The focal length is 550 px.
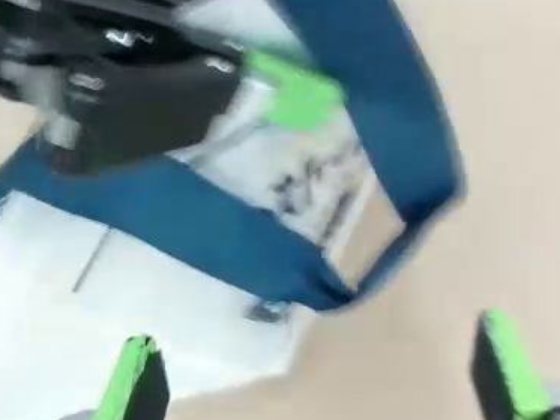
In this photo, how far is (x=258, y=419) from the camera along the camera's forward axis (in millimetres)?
424

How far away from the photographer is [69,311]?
441 mm

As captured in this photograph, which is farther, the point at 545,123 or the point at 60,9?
the point at 545,123

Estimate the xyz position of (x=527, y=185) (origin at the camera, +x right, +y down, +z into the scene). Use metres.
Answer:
(0.193, -0.019, 0.396)

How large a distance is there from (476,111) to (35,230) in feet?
1.24

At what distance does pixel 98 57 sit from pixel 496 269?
1.109 feet

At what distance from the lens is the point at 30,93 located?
0.542 feet

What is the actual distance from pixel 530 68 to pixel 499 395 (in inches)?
14.18

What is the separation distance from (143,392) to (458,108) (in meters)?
0.35

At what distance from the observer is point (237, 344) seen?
1.389 ft

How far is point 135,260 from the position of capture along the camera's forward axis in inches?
16.98

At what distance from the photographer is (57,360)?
17.45 inches

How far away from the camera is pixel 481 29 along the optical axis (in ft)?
1.32

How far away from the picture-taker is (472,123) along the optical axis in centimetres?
40.2

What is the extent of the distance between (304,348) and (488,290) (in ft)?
0.49

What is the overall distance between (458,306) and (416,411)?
0.293ft

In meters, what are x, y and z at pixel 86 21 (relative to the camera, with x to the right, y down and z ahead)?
(-0.064, -0.064, 0.169)

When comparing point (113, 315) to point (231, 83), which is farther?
point (113, 315)

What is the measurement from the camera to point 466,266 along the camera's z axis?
0.40 m

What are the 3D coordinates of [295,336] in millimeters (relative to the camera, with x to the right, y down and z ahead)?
(13, 98, 419)
